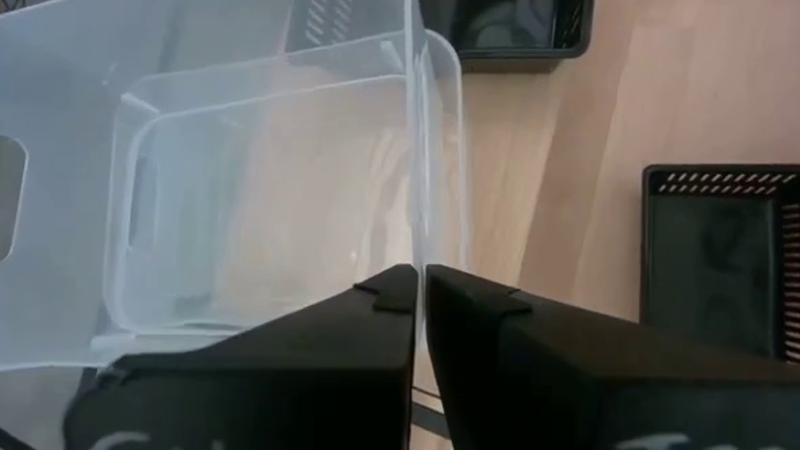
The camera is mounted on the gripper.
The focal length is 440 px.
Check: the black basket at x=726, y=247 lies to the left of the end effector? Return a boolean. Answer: false
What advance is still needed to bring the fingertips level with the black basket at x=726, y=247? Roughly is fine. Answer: roughly 0.20 m
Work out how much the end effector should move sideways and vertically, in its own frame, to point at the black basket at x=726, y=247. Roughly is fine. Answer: 0.25 m to the right and 0.08 m down
